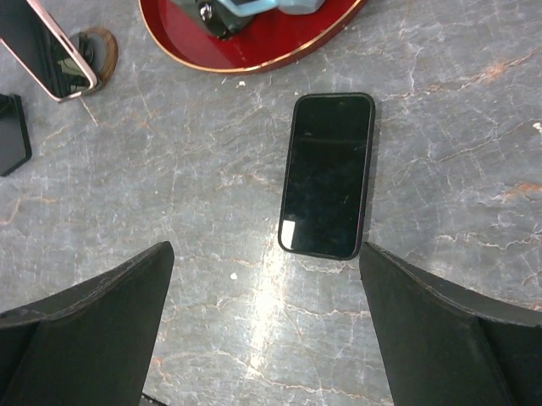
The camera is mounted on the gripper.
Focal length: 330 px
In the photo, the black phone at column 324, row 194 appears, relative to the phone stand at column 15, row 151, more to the right.
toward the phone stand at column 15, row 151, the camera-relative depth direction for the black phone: farther
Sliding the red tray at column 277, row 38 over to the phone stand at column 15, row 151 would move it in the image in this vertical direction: down.
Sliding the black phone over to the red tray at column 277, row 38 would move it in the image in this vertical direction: up.
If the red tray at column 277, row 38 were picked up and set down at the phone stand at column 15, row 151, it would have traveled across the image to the left.
